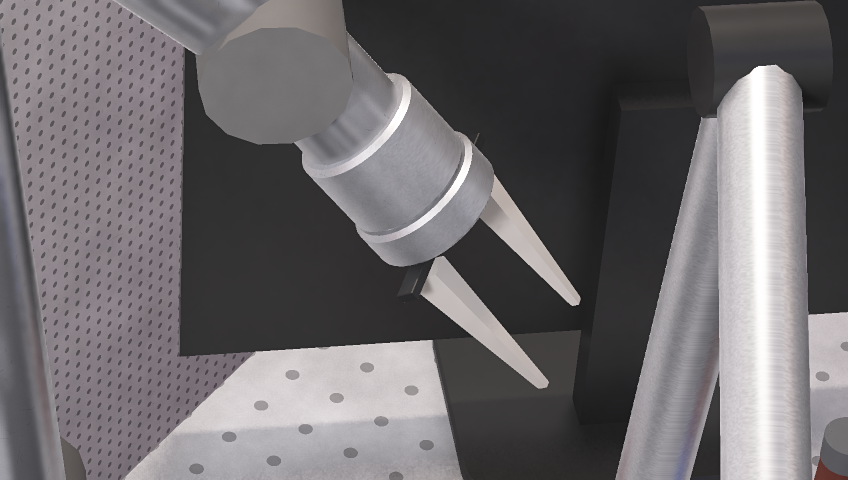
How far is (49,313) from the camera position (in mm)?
2509

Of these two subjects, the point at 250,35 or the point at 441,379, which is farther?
the point at 441,379

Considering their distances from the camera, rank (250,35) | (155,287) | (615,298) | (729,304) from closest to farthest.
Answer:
(729,304)
(250,35)
(615,298)
(155,287)

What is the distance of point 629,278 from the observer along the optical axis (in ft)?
6.88

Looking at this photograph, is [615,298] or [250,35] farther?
[615,298]

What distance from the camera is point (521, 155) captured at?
2.05m

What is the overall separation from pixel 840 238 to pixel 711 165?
466mm

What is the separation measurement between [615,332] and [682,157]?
149mm

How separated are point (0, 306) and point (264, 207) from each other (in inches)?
12.73

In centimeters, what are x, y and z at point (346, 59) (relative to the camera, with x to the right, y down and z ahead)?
(-3.9, -9.1, 168.3)

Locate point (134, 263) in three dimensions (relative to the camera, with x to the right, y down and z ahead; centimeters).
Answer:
(-22.5, 1.8, 259.4)

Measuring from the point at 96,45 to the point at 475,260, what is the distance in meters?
0.42

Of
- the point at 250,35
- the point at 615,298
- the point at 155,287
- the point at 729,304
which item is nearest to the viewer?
the point at 729,304

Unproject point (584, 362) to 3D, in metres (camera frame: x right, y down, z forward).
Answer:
(0.103, 0.079, 2.153)

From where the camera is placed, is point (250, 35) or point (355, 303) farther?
point (355, 303)

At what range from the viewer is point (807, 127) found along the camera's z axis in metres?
2.07

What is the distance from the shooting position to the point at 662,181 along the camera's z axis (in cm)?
204.4

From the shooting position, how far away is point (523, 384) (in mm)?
2206

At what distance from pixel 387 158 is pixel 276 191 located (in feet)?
1.03

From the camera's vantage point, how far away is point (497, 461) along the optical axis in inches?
84.77

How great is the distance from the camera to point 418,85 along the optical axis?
199.5cm

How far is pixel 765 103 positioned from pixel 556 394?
24.33 inches

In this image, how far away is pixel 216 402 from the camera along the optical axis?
2190 mm
